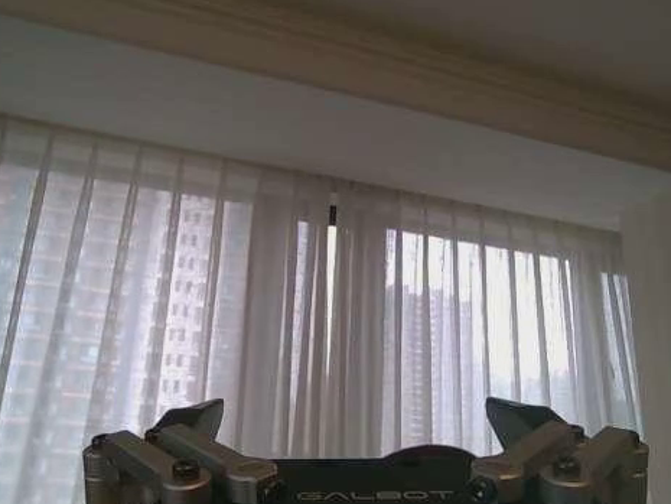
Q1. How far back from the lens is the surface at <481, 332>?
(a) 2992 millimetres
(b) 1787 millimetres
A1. a

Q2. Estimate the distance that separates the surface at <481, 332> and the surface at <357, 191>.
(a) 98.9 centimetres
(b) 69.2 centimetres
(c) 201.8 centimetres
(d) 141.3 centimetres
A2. a

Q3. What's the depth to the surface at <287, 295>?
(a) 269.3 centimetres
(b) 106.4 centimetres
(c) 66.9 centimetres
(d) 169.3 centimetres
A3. a

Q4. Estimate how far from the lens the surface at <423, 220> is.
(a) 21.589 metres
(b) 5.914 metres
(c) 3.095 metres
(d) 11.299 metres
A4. c

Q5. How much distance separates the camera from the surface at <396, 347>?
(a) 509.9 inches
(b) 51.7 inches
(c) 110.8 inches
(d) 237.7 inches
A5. c

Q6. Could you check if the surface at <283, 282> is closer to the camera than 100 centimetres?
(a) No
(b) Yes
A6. a

